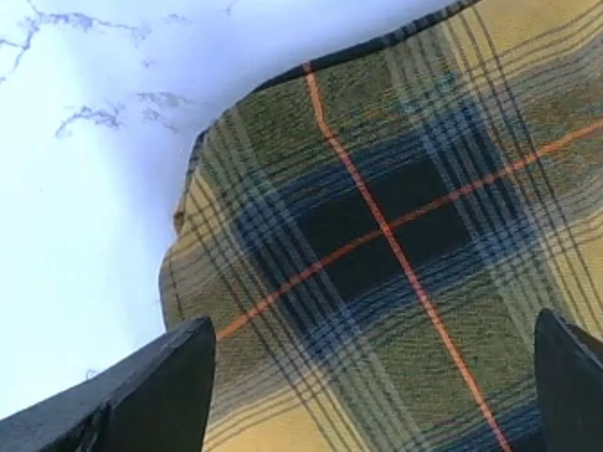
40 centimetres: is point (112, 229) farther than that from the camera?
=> no
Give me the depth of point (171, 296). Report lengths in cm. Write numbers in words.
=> twenty centimetres
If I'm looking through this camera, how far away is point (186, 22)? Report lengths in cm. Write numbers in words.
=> twenty-one centimetres
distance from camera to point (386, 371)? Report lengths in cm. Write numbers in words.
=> twenty-two centimetres
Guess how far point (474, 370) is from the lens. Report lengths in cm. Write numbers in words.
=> twenty-two centimetres
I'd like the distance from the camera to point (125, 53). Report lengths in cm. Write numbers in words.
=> twenty-two centimetres
